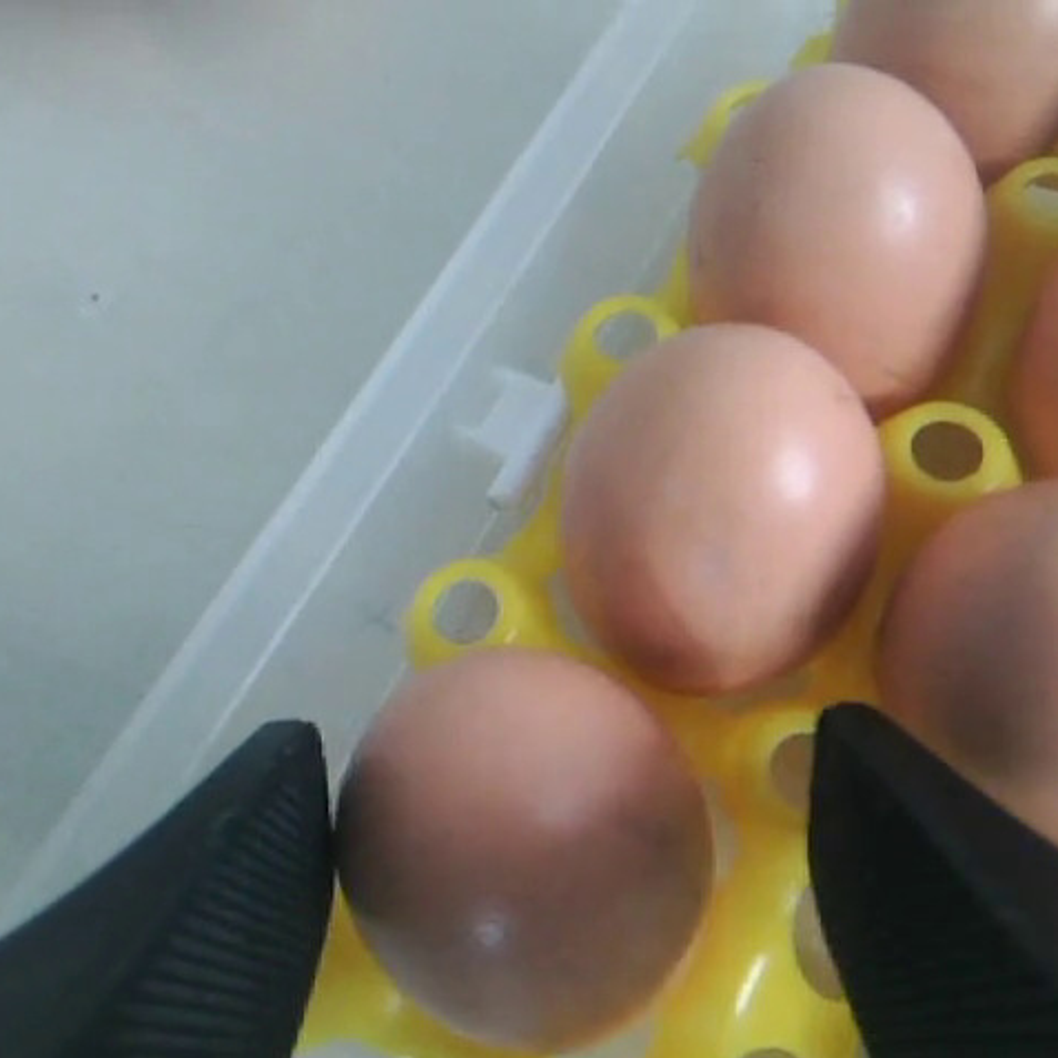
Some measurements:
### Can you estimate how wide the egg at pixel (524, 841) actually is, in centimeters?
4 cm.

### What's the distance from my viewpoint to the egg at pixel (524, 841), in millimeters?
110 mm.

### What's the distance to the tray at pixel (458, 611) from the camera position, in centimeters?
16 cm.

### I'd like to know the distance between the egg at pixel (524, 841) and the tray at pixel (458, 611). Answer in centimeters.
5 cm.

